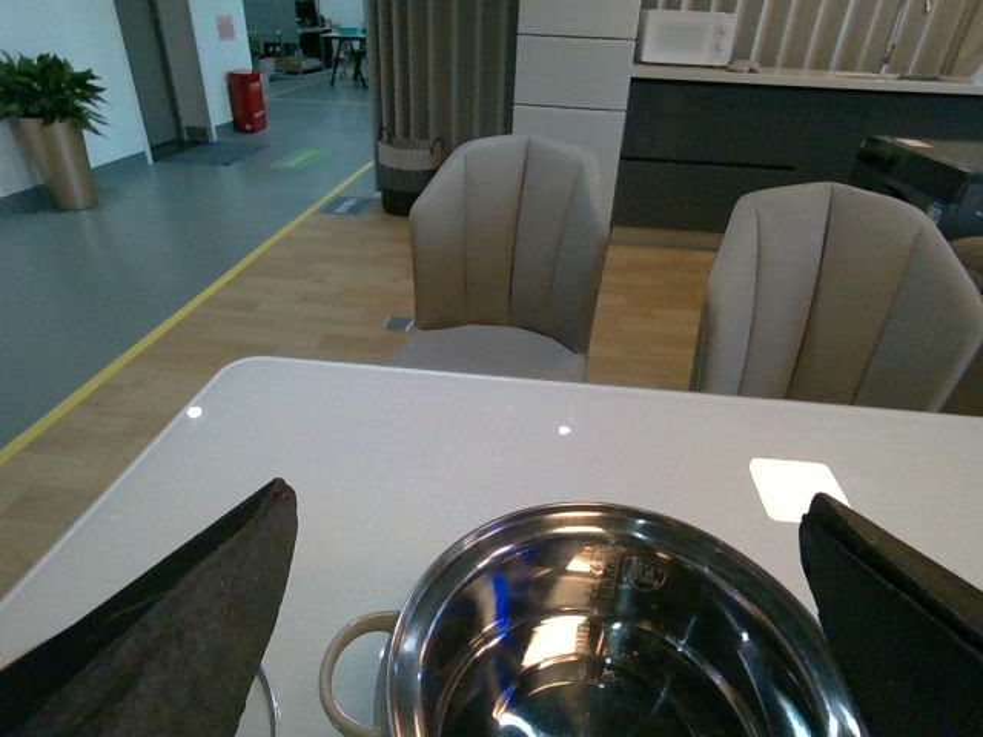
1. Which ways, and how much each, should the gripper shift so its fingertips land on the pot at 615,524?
Right: 7.4 cm, down: 21.4 cm, forward: 22.1 cm
